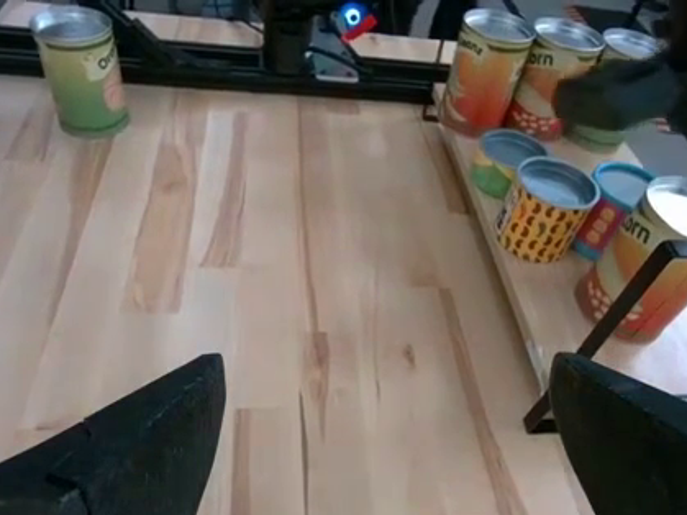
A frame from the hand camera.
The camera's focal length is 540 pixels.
**Question:** If I'm looking through this camera, how far away is the blue-grey-topped can at (622, 179)? I need it in inches.
**Answer:** Estimated at 16.9 inches.

**Question:** Figure out whether the blue-grey-topped can at (622, 179) lies left or right of the hand.
**Answer:** right

